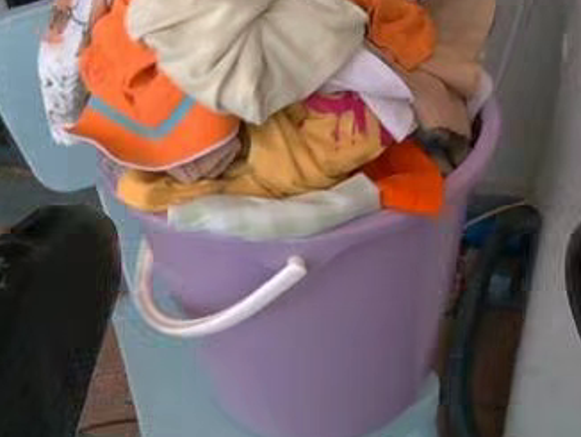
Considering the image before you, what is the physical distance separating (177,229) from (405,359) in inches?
10.22

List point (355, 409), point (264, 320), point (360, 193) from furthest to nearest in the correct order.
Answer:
point (355, 409)
point (264, 320)
point (360, 193)

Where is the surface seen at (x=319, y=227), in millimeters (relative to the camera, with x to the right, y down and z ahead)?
(18, 5, 447)

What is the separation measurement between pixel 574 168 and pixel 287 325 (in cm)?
26.1

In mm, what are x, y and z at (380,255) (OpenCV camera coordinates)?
(62, 25, 495)

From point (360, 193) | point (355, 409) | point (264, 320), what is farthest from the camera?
point (355, 409)

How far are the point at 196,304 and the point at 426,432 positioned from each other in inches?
15.02

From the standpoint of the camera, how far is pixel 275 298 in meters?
0.509

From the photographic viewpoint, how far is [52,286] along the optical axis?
7.8 centimetres

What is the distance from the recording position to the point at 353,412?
2.125 ft

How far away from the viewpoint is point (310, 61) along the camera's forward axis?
445 millimetres

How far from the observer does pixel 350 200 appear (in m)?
0.452

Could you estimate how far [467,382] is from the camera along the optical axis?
1010 mm

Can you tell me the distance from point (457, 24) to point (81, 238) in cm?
55.8

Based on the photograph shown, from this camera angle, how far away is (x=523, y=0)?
3.417 feet

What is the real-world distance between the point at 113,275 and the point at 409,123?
404 millimetres

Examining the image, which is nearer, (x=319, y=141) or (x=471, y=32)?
(x=319, y=141)

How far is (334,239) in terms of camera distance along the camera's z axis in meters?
0.449

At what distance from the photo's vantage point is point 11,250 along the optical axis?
0.080m

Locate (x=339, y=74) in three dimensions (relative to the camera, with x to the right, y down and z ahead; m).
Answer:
(0.032, -0.092, 0.459)

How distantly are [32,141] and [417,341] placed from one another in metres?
0.402

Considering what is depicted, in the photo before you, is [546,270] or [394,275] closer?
[394,275]

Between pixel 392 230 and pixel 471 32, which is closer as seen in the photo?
pixel 392 230
